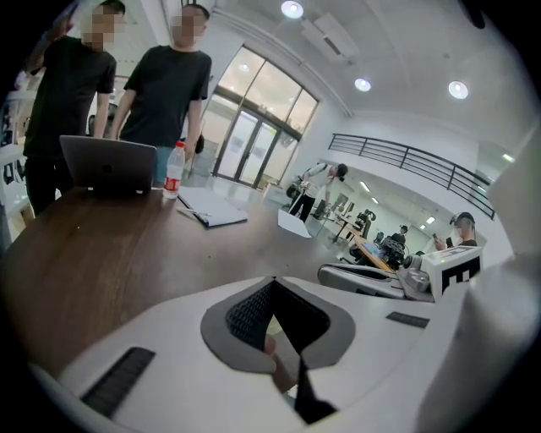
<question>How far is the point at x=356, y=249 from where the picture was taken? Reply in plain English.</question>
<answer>The distance from the camera to the point at x=356, y=249 is 205.2 centimetres.</answer>
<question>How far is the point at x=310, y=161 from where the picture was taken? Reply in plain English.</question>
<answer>The distance from the camera to the point at x=310, y=161 is 486.0 centimetres.</answer>
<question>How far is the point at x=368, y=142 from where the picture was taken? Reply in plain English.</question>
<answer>The distance from the camera to the point at x=368, y=142 is 359.9 centimetres.</answer>
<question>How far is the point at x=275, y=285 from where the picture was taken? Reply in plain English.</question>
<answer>The distance from the camera to the point at x=275, y=285 is 9.9 centimetres.</answer>
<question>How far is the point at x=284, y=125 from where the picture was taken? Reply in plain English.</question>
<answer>The distance from the camera to the point at x=284, y=125 is 407.7 centimetres.</answer>
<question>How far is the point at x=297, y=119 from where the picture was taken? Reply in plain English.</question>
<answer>The distance from the camera to the point at x=297, y=119 is 413.9 centimetres.</answer>
